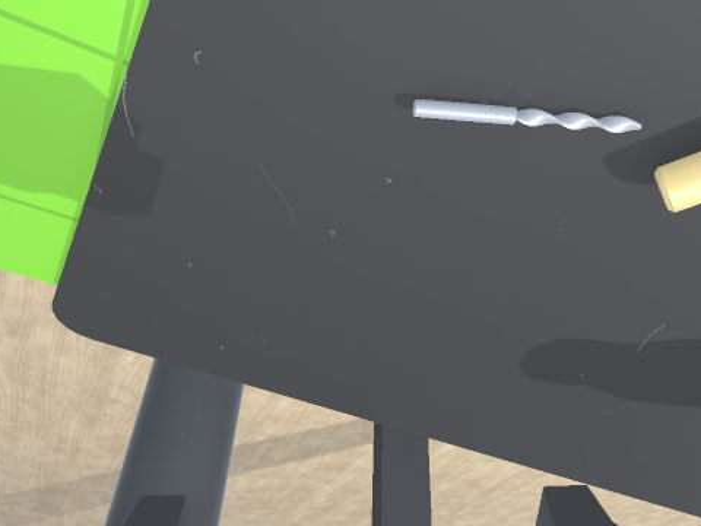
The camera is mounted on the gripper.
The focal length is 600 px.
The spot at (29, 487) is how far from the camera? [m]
The spot at (29, 487) sits about 2.109 metres away.
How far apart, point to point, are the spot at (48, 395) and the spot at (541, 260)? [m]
Estimated: 1.664 metres.
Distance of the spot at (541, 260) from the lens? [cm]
The depth is 17.9 centimetres.
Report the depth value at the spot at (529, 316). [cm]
Looks like 20.1 centimetres.
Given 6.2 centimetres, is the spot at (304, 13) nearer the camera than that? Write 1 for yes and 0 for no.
0
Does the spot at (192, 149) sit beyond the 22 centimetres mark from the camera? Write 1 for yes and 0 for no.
0
